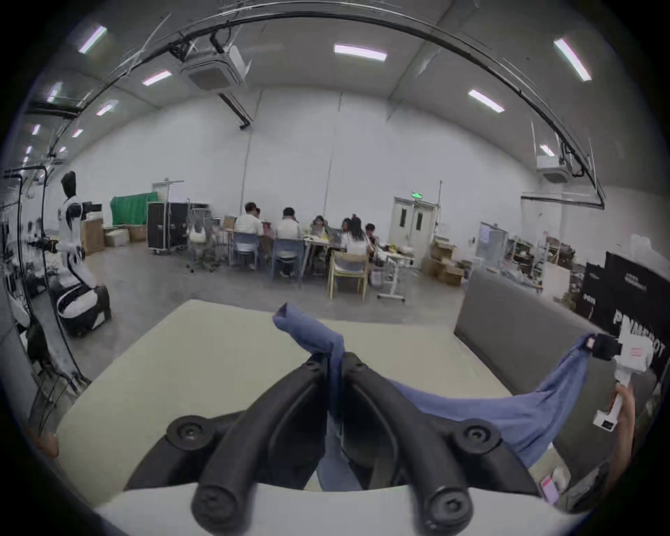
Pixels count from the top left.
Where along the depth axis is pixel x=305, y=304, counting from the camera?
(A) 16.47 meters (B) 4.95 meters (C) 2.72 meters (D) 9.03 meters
C

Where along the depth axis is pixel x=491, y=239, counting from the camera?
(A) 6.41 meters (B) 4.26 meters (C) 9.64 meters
A

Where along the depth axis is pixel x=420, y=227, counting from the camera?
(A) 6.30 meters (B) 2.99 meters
A

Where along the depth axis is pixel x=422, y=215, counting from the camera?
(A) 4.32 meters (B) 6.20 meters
B

